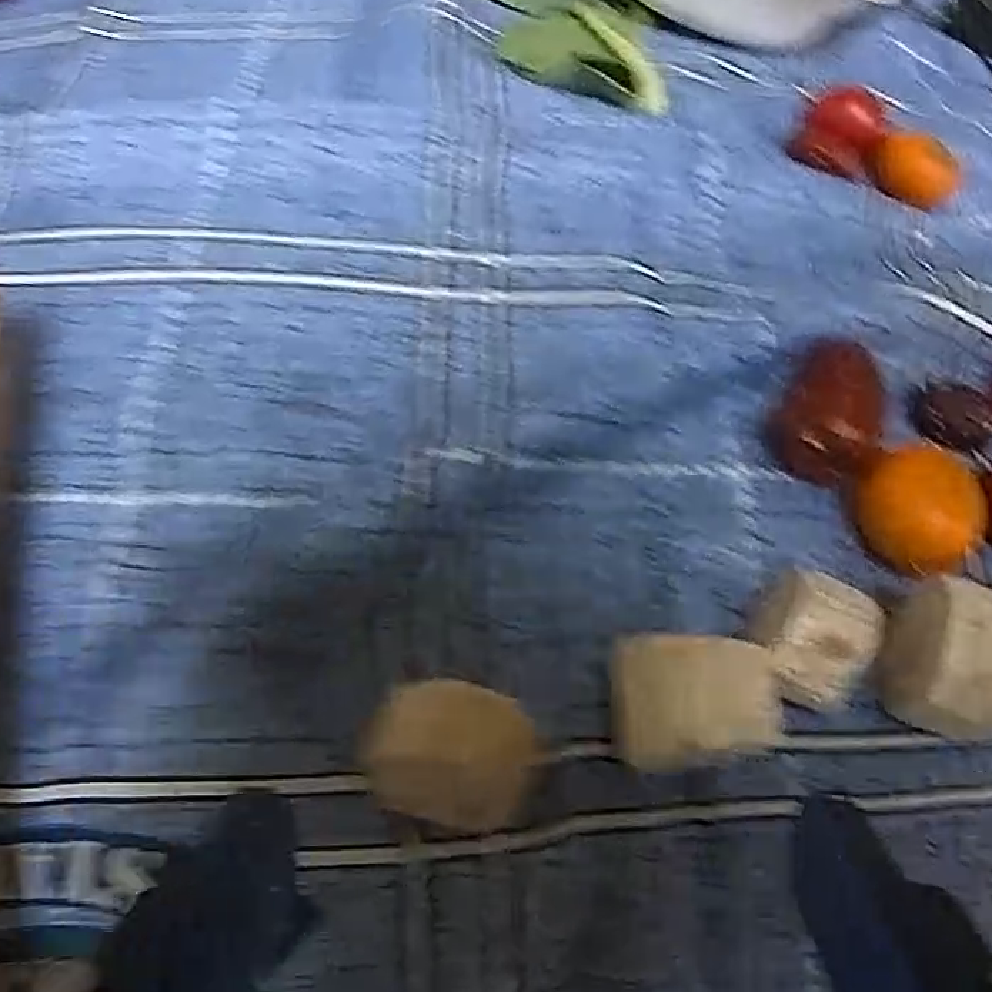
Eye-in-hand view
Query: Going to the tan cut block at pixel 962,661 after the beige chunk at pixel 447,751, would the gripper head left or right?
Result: right
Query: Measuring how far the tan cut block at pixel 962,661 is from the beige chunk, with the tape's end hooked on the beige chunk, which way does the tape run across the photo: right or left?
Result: right
